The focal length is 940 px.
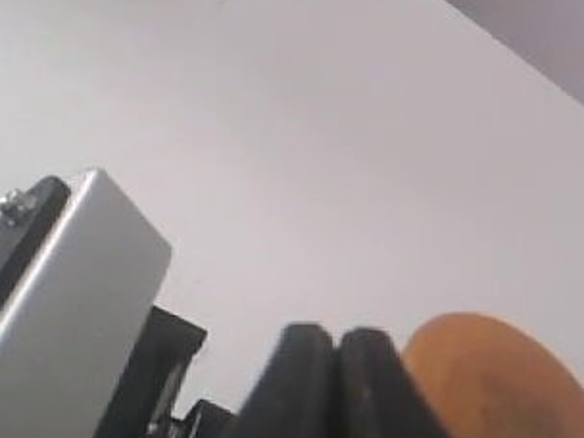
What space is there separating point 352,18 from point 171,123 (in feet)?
0.549

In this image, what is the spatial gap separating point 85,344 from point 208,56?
1.385ft

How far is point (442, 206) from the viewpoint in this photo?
1.675ft

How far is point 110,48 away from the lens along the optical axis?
0.558 m

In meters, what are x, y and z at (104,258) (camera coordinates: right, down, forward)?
(-0.033, 0.007, 0.173)

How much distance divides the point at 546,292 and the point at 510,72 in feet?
0.614

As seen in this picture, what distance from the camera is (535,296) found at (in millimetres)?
475

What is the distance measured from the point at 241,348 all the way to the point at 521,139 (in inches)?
9.25

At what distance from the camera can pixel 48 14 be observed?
0.572 meters

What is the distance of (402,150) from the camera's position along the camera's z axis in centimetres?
53.7

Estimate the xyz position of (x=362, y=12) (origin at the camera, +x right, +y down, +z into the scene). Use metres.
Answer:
(0.047, -0.139, 0.629)

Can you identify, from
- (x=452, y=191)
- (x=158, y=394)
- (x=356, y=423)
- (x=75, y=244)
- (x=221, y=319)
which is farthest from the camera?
(x=452, y=191)

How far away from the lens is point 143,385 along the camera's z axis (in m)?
0.241

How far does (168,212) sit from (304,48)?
16.9 cm

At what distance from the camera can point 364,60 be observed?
59.2 centimetres

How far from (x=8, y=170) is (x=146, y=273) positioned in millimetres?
321

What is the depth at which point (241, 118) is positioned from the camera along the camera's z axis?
0.533m

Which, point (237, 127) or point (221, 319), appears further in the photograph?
point (237, 127)

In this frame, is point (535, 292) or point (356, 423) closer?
point (356, 423)

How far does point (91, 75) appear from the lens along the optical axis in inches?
21.22

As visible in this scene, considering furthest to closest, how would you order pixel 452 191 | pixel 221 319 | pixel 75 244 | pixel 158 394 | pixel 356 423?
pixel 452 191 > pixel 221 319 > pixel 158 394 > pixel 75 244 > pixel 356 423

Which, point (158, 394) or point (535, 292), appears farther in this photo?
point (535, 292)

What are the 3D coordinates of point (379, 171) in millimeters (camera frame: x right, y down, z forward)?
(48, -26, 522)
